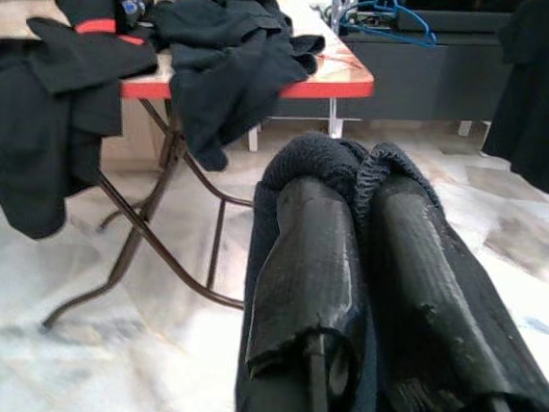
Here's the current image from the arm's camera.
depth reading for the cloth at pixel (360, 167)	0.081 meters.
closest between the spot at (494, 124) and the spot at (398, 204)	The spot at (398, 204).
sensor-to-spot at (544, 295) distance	1.141 meters.
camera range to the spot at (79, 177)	0.511 meters.
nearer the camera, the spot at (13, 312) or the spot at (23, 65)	The spot at (23, 65).
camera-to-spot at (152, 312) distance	1.090 meters.
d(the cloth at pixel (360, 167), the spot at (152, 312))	1.110 meters.
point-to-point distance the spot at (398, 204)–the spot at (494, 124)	1.561 meters.
